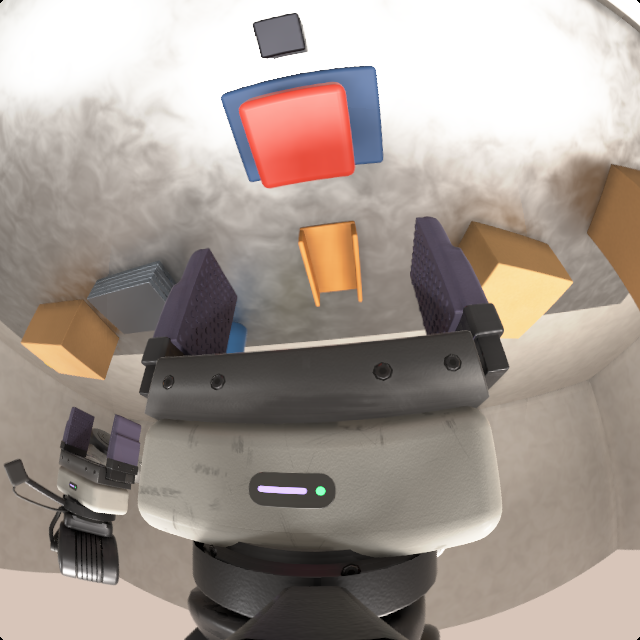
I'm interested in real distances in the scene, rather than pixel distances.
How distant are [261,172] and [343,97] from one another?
0.328 feet

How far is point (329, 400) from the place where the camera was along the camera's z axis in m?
0.061

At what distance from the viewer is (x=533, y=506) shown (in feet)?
10.683

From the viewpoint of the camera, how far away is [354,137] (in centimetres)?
27.3

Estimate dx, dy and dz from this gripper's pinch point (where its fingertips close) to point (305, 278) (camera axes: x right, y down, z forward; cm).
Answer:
(-2.5, -5.1, 39.1)

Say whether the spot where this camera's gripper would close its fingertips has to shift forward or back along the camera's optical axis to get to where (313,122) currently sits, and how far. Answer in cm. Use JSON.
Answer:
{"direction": "forward", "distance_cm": 5.3}

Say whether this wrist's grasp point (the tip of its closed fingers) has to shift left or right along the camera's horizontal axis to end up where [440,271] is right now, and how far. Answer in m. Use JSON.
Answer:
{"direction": "right", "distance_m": 0.044}

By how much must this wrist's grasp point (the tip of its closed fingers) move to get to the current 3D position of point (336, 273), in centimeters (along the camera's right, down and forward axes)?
(3.3, -5.7, 37.0)

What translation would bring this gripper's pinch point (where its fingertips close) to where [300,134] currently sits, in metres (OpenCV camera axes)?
(-0.014, -0.126, 0.062)

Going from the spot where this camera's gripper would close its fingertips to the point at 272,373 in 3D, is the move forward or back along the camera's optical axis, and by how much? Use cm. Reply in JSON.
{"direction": "back", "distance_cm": 6.1}

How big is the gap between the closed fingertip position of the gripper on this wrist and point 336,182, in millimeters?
284

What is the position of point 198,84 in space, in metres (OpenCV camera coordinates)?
(-0.150, -0.290, 0.221)

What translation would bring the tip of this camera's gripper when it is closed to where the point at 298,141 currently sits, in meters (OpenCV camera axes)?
(-0.016, -0.122, 0.067)

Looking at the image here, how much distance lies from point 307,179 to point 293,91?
85 millimetres

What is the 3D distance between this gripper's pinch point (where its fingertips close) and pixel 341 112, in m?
0.147

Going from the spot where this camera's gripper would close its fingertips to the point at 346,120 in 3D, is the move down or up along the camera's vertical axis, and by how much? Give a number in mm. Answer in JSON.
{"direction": "up", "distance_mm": 135}

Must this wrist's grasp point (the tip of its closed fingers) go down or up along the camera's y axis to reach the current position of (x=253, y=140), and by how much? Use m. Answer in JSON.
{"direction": "up", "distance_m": 0.124}

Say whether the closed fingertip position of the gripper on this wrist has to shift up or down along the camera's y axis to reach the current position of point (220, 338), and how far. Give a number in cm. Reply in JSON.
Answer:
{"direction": "down", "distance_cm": 3.8}

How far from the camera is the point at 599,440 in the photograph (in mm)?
3418

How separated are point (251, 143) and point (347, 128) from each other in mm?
83
